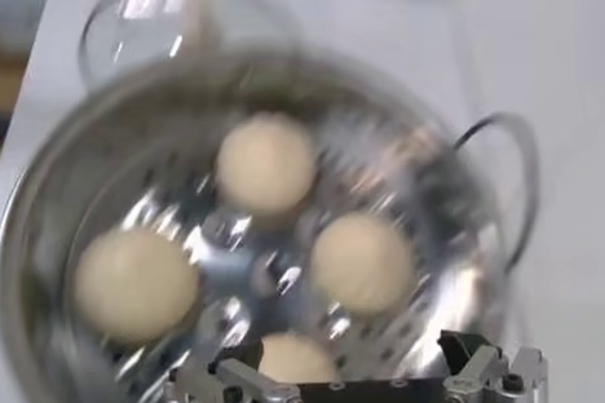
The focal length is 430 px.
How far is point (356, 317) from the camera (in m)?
0.30
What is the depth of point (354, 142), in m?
0.34
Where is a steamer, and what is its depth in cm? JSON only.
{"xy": [43, 220], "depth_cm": 25.7}
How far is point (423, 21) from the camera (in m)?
0.67
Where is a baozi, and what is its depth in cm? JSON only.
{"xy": [265, 162], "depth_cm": 29.8}
